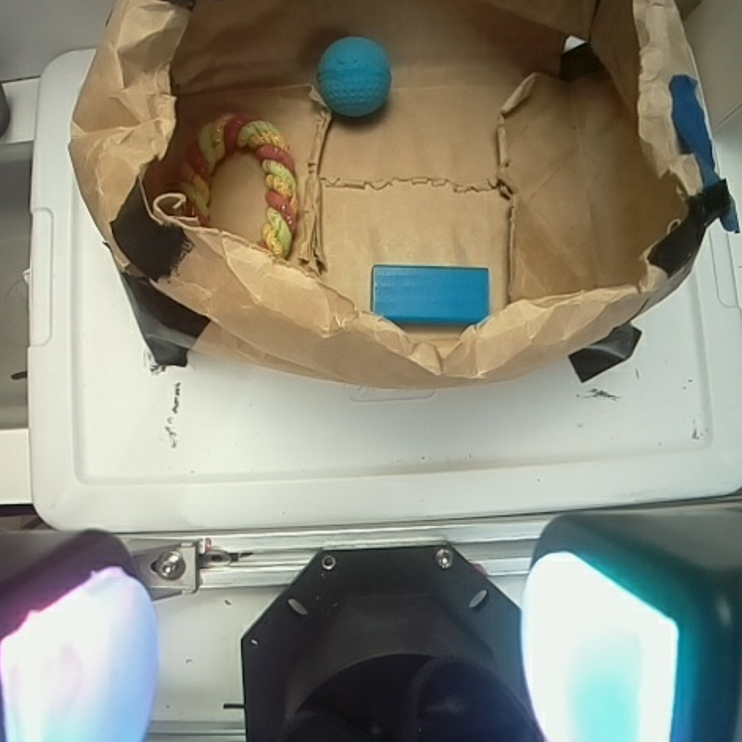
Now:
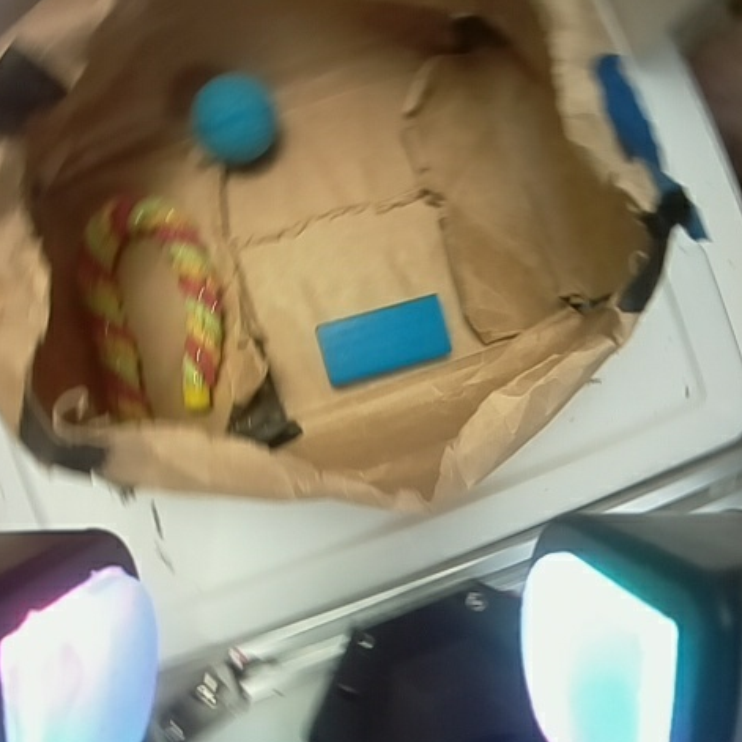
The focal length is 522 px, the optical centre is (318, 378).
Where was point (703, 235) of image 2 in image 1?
[736, 229]
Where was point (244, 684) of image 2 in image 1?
[203, 571]
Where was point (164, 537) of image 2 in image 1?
[178, 412]
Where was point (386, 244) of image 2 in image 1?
[454, 219]
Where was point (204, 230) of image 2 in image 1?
[298, 163]
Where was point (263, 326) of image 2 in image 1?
[327, 256]
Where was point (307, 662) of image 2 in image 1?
[267, 567]
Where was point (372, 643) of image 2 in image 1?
[333, 566]
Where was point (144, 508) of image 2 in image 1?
[169, 380]
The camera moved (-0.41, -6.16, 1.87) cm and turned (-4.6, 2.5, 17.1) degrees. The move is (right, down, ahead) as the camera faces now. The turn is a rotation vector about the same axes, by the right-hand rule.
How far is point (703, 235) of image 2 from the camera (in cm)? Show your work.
Same point in image 1: (736, 229)
Lens distortion: too large to triangulate
Estimated depth: about 15.1 cm
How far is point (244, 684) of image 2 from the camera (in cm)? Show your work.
Same point in image 1: (203, 571)
Lens distortion: too large to triangulate
Estimated depth: about 27.4 cm
